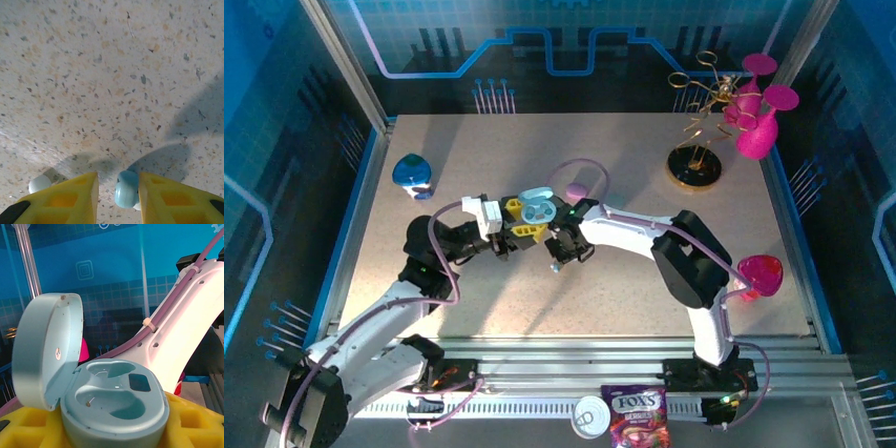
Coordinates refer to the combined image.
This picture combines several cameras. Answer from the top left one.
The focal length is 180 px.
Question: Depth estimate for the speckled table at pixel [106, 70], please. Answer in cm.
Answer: 10 cm

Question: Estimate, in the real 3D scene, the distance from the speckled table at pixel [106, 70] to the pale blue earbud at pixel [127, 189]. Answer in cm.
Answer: 7 cm

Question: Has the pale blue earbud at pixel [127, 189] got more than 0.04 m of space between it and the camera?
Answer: yes

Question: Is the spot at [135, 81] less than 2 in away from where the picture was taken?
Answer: no

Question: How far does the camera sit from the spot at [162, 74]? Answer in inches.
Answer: 4 in

